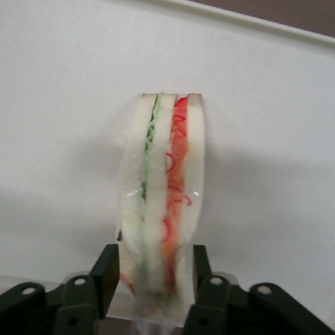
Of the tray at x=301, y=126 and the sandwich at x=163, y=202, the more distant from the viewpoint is the tray.
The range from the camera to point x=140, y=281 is 15.5 cm.
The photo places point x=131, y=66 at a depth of 20.3 cm.
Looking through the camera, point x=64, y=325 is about 8.4 cm away.
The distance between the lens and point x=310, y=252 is 24.3 cm.
